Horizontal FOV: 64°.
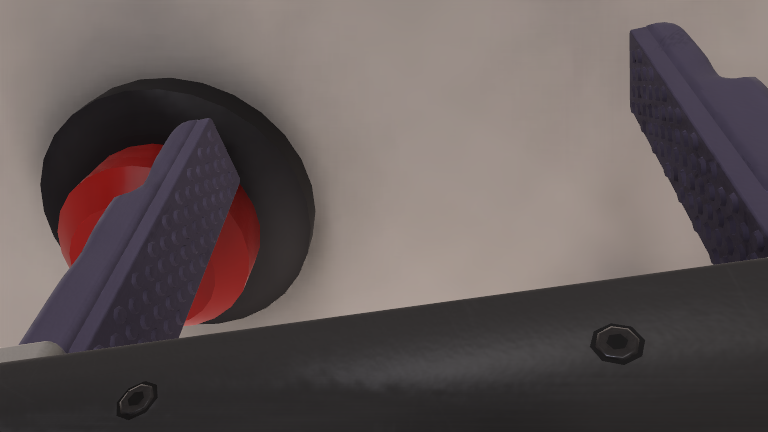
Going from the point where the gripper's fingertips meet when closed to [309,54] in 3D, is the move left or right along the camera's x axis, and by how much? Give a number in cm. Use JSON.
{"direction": "left", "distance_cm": 2.8}

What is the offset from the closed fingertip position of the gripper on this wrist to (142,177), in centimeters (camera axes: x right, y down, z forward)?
(-6.8, 1.6, 0.4)

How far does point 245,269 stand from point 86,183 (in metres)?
0.05

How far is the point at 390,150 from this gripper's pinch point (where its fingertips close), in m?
0.03

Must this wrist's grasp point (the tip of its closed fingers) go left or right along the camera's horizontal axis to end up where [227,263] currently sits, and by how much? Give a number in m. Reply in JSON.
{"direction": "left", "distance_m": 0.049}

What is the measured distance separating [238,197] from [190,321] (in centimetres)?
3.7

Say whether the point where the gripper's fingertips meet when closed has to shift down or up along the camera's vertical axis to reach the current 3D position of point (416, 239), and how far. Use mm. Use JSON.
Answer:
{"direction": "down", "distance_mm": 33}

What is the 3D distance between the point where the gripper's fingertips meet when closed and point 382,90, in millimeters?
25

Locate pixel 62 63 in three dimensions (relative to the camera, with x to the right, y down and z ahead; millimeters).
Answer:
(-89, -42, 172)

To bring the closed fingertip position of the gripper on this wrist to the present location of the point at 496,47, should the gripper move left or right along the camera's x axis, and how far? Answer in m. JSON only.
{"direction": "right", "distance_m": 0.022}

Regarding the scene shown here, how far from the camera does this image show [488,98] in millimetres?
171

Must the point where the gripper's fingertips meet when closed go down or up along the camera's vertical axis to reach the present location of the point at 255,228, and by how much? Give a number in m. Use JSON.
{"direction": "down", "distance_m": 0.029}

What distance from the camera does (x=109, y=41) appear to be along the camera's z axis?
6.64 inches

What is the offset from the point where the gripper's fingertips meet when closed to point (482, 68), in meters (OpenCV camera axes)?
(0.019, -0.015, 0.017)

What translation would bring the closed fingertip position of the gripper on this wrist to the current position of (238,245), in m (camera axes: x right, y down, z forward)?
(-0.046, 0.033, 0.014)

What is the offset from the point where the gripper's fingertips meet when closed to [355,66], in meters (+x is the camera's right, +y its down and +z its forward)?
(-0.015, -0.015, 0.018)

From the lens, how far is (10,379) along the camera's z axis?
0.248ft

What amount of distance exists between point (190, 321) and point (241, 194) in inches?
1.51

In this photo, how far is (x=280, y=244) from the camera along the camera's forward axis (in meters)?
0.18

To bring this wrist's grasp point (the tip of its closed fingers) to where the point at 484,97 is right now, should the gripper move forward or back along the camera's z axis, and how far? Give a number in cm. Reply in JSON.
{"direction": "forward", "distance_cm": 2.1}
